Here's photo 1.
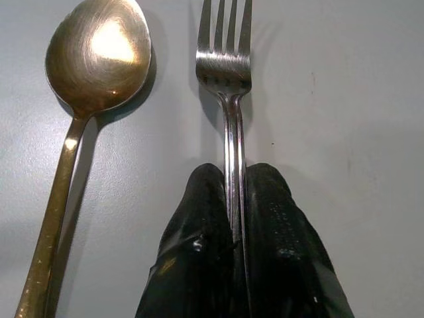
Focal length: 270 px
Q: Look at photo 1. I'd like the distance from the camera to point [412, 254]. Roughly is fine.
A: 104 mm
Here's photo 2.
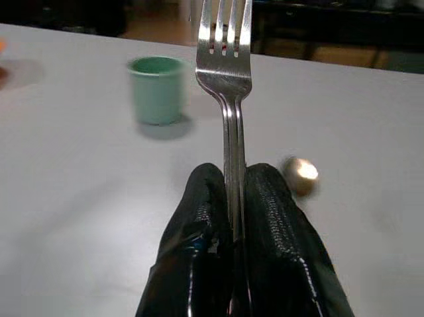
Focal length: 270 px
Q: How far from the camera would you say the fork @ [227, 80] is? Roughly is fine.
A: 121 mm
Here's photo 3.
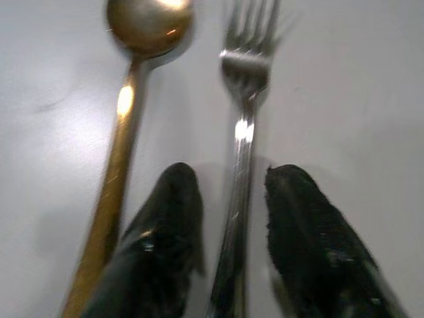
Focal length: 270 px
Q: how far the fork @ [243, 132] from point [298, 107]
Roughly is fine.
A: 27 mm
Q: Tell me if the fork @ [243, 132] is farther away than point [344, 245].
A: yes
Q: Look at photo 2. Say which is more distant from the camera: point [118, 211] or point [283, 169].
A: point [283, 169]
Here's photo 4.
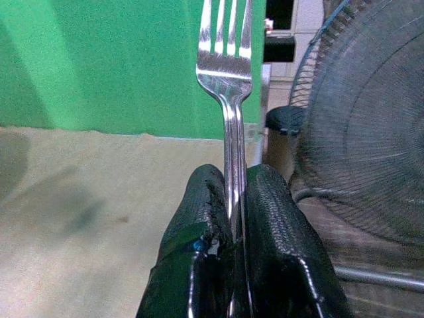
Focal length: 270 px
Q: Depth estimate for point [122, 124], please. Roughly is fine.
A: 403 mm
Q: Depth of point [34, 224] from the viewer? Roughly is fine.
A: 282 mm
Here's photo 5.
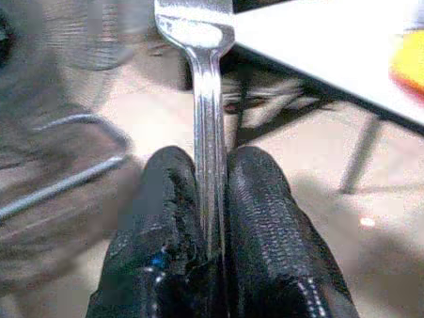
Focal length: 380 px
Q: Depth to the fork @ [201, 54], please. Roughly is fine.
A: 114 mm
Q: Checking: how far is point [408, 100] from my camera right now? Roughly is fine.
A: 427 mm
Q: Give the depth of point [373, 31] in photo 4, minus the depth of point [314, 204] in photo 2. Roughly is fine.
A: 59 mm
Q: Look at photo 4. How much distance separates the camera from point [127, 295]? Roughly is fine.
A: 210 mm
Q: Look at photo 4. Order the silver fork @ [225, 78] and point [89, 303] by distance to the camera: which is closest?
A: the silver fork @ [225, 78]
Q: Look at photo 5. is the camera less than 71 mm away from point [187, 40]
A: no
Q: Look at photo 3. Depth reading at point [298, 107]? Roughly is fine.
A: 117 mm
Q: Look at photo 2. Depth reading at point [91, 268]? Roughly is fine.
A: 212 mm
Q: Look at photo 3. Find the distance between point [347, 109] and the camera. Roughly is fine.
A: 121 mm
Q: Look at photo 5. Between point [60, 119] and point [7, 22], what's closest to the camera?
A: point [7, 22]
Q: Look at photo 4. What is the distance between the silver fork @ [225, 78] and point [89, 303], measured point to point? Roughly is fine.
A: 198 mm
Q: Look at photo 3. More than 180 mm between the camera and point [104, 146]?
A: no
